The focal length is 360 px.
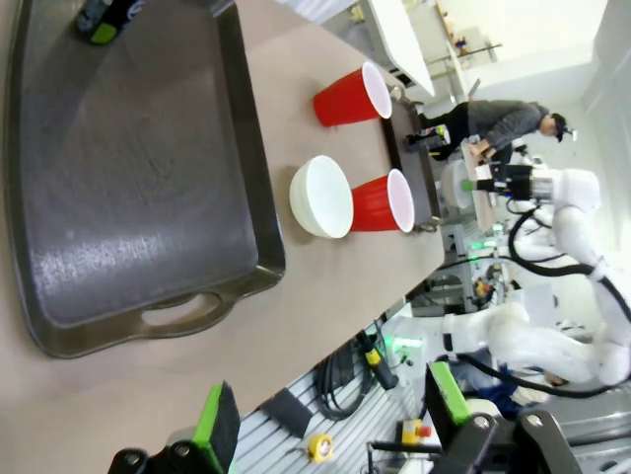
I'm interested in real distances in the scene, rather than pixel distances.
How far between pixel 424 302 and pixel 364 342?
1.952m

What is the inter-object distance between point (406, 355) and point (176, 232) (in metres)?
0.850

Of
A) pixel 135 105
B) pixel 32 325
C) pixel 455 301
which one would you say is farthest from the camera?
pixel 455 301

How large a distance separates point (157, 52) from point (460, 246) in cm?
243.2

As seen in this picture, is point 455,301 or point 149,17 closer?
point 149,17

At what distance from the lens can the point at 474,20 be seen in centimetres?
315.3

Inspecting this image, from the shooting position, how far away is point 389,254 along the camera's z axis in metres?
0.724

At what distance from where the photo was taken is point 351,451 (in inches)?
30.83

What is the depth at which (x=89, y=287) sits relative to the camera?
255 mm

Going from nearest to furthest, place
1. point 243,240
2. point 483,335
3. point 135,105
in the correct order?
point 135,105, point 243,240, point 483,335

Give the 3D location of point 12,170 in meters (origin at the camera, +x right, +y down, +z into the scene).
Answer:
(-0.224, -0.056, 0.201)

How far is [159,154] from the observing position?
33.0 cm

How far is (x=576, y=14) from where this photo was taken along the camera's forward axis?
2552 millimetres

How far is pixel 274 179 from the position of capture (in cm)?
45.7

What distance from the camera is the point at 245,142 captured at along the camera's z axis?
41.5cm

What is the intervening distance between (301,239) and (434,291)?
234.7 centimetres

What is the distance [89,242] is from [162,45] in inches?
9.22

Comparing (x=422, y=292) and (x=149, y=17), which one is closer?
(x=149, y=17)

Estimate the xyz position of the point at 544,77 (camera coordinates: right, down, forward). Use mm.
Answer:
(2769, -1951, 3209)

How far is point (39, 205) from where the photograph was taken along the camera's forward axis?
22.3 cm

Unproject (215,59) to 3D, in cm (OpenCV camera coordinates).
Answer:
(-11.7, -23.4, 40.3)

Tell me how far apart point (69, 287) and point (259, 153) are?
25.9cm

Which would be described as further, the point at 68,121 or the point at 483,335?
the point at 483,335
